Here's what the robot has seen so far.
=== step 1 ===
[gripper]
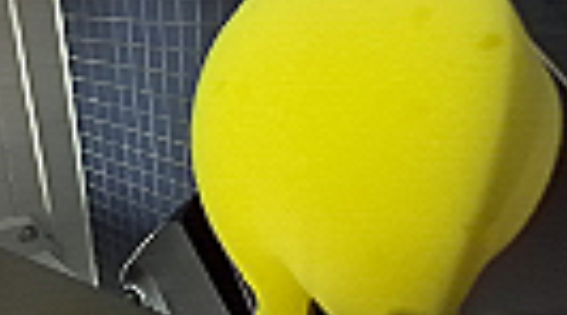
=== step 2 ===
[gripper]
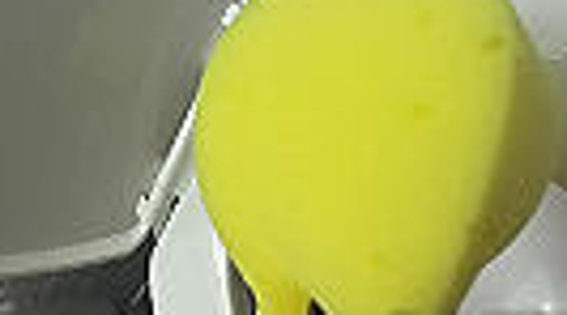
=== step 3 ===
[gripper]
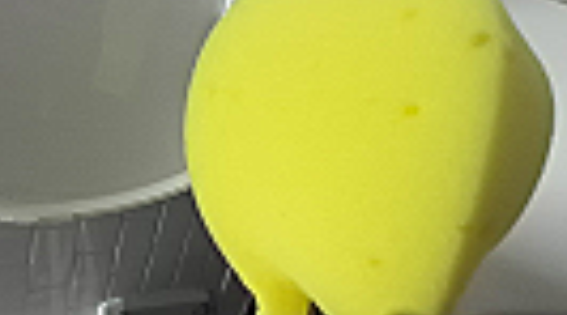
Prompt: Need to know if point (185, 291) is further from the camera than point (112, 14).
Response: yes

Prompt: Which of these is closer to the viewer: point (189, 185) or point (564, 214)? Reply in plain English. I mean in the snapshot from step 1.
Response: Point (564, 214), by the look of it.

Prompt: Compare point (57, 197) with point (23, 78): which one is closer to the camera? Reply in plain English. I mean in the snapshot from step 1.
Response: Point (23, 78), it seems.

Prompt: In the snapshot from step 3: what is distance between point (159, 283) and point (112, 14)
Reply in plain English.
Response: Around 76 cm, point to point.

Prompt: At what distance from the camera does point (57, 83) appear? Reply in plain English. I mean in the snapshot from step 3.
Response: That's 36 cm.

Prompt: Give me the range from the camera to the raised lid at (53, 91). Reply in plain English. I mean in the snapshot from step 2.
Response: Somewhere near 28 cm.

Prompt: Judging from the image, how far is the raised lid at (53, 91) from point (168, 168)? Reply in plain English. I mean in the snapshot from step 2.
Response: Roughly 11 cm in a straight line.

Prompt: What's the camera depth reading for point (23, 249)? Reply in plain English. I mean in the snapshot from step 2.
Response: It's about 32 cm away.

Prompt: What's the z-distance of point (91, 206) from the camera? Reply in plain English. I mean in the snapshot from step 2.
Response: 33 cm.

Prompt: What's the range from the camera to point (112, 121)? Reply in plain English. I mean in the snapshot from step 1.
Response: 95 cm.

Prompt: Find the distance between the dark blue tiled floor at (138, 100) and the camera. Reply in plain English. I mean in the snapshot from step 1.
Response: The camera is 88 cm from the dark blue tiled floor at (138, 100).

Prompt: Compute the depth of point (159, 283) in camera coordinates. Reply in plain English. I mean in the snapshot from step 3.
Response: 95 cm, roughly.

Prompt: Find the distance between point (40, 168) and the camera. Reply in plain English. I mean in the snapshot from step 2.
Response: Close to 30 cm.

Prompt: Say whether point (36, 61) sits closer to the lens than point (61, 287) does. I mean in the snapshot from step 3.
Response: yes

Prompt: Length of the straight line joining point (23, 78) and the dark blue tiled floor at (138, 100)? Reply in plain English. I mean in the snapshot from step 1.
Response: The distance is about 32 cm.

